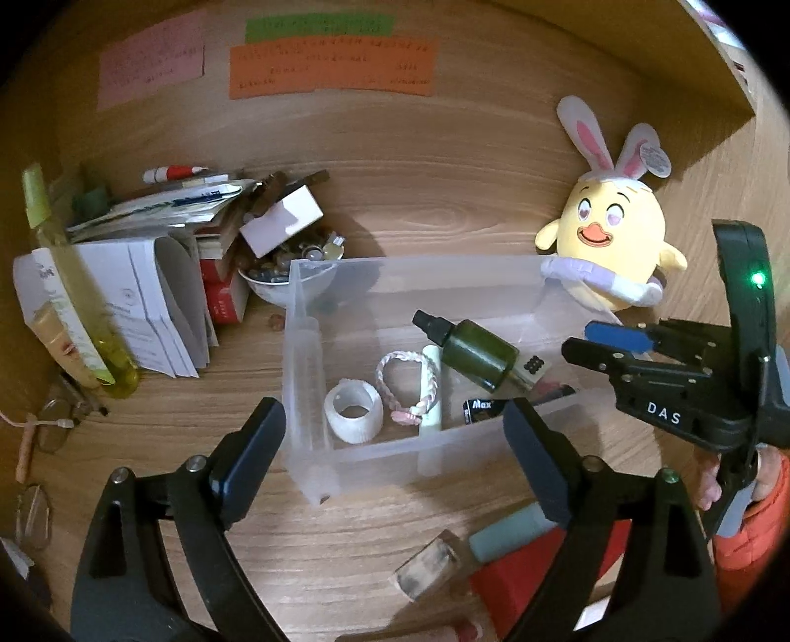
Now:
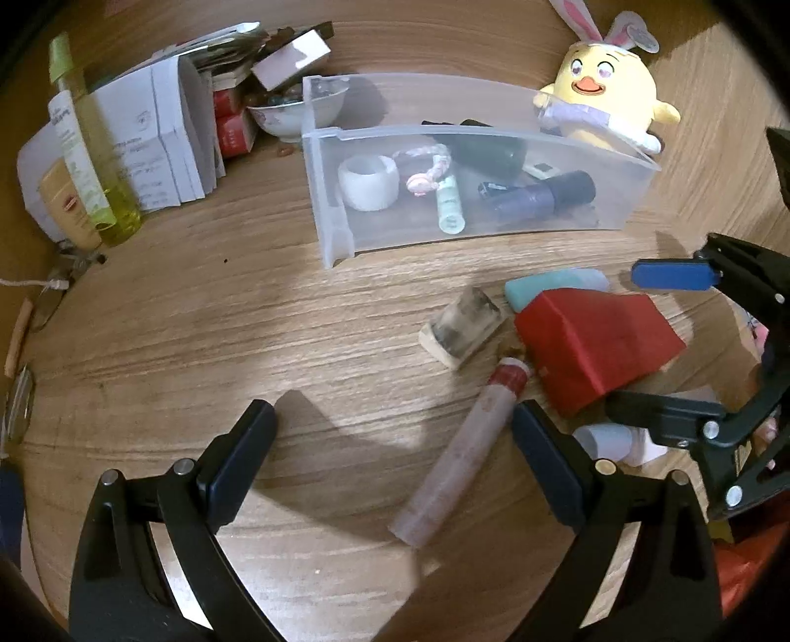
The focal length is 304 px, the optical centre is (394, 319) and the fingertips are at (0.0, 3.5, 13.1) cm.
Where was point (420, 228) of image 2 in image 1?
[399, 469]
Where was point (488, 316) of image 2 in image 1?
[446, 567]
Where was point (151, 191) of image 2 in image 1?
[146, 356]
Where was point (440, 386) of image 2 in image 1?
[403, 611]
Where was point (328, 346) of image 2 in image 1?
[316, 577]
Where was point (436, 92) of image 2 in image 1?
[431, 273]
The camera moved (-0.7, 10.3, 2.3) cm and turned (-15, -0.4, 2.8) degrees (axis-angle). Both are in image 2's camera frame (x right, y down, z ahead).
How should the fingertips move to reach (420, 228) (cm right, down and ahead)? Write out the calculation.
In image 1: (399, 469)
Lens distortion: too large to triangulate
Depth by eye ≈ 16.6 cm
Right of the camera ≈ 1.5 cm
Down from the camera ≈ -5.1 cm
Offset = (right, down, depth) - fingertips = (1.5, -5.1, 16.6) - (0.0, 3.5, 13.1) = (1.5, -8.6, 3.5) cm
Between the fingers? no
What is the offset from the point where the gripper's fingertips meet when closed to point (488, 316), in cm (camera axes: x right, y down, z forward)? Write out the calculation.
In image 1: (446, 567)
Lens distortion: too large to triangulate
Depth by eye ≈ 13.6 cm
Right of the camera = (x - centre x) * depth / focal length = (488 - 394) * 13.6 / 304 = 4.2 cm
Down from the camera = (y - centre y) * depth / focal length = (316 - 319) * 13.6 / 304 = -0.1 cm
Offset = (right, down, depth) - fingertips = (4.2, -0.1, 13.6) - (0.0, 3.5, 13.1) = (4.2, -3.6, 0.5) cm
Between the fingers? no
